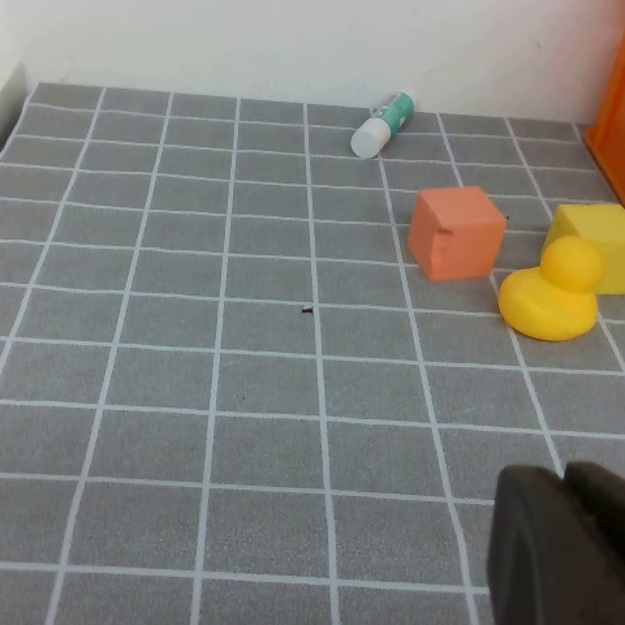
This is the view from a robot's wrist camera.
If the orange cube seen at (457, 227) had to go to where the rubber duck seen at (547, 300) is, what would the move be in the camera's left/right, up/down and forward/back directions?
Right 4.0 cm, down 4.3 cm, back 2.9 cm
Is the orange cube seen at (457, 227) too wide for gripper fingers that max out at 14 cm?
Nope
